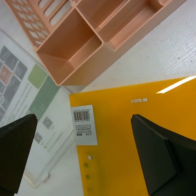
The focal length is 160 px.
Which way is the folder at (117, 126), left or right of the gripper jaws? right
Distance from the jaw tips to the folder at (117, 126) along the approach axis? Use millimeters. ~49 millimeters
